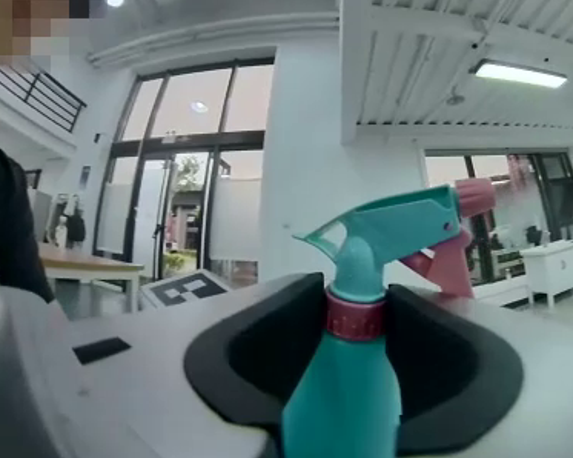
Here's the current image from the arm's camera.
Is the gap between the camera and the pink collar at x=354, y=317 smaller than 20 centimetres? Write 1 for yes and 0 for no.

1

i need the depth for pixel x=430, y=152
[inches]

119.1 inches

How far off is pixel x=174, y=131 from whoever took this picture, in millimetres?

3939 millimetres

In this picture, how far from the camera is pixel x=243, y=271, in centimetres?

368.8 centimetres

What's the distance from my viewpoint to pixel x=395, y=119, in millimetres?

2820 millimetres

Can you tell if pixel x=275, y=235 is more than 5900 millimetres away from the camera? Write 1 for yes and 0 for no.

0

